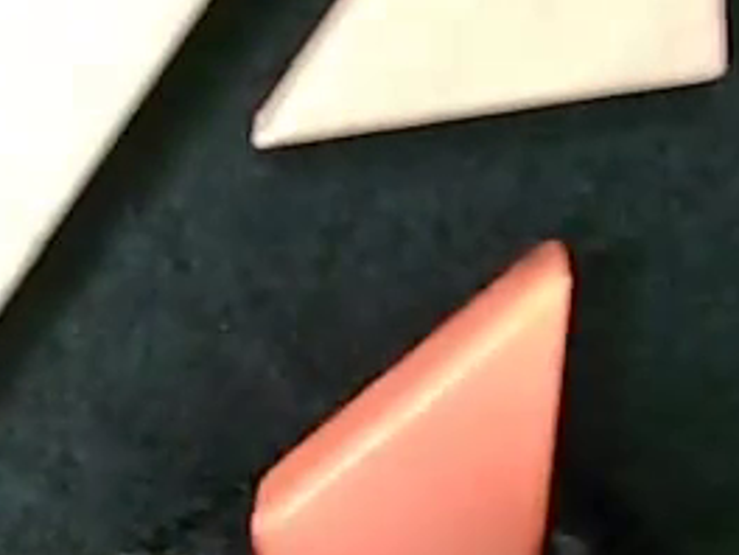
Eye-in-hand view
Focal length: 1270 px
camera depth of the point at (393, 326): 11.0 centimetres
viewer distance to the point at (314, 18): 10.0 centimetres
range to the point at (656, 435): 11.4 centimetres
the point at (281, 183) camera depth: 10.5 centimetres
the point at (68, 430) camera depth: 11.5 centimetres
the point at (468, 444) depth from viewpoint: 10.8 centimetres
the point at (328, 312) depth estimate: 11.0 centimetres
